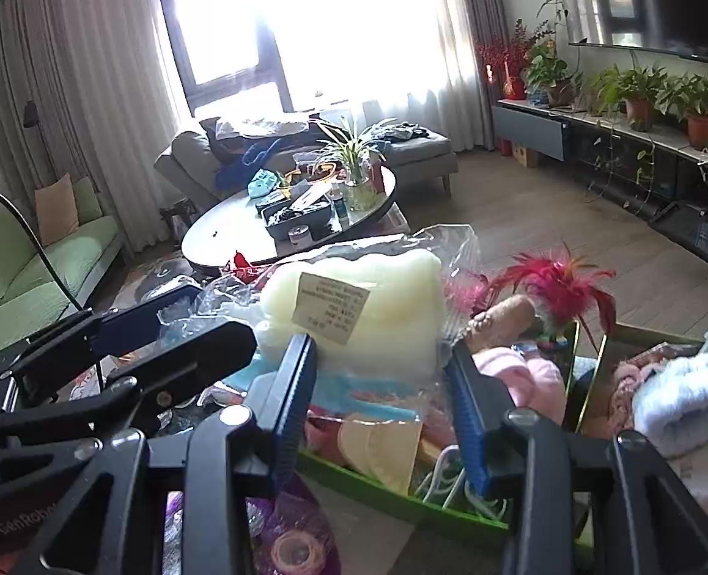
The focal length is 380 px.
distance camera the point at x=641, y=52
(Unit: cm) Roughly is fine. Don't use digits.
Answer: one hundred two centimetres
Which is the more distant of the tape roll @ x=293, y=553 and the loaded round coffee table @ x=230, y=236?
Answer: the loaded round coffee table
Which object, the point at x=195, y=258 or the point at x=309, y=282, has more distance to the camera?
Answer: the point at x=195, y=258
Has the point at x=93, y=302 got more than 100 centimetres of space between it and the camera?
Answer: yes
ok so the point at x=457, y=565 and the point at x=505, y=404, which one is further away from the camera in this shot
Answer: the point at x=457, y=565
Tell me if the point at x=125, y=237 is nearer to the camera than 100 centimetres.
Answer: no
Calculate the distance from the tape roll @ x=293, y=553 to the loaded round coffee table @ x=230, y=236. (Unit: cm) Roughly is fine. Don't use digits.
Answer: one hundred four centimetres
